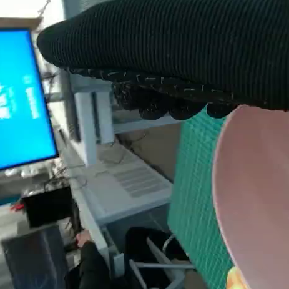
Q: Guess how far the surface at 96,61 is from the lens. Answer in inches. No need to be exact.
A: 3
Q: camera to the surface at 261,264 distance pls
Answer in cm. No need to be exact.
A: 17
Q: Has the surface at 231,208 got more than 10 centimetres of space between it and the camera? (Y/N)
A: Y
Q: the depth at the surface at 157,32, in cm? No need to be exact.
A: 7
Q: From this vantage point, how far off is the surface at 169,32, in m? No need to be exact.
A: 0.06
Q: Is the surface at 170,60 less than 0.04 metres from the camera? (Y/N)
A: N
